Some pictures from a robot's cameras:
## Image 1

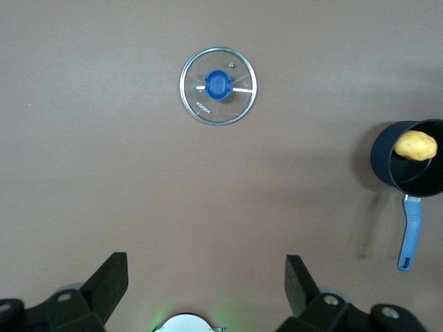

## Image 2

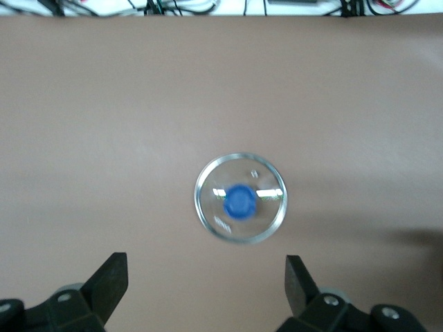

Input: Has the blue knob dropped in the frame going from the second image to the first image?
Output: No.
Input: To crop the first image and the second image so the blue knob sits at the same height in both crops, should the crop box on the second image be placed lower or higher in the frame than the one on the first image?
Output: Lower.
